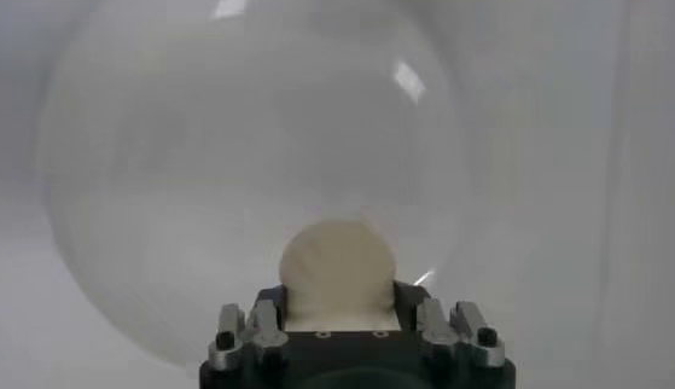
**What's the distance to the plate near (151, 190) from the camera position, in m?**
0.300 metres

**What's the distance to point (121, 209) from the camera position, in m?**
0.296 metres

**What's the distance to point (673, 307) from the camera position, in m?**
0.354 metres

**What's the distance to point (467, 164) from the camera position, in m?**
0.361 metres

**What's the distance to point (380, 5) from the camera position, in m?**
0.329 metres

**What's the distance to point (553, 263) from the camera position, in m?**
0.379 metres

